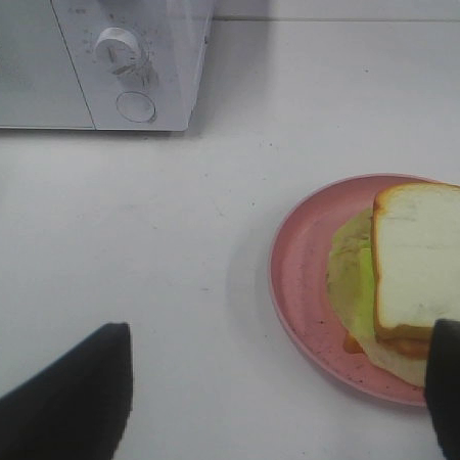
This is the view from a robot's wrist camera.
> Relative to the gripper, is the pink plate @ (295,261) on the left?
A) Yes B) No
B
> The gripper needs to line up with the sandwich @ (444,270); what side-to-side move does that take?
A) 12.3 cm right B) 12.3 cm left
A
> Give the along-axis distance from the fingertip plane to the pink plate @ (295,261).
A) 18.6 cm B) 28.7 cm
B
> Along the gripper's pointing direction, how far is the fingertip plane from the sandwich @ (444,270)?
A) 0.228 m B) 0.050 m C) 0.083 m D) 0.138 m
A
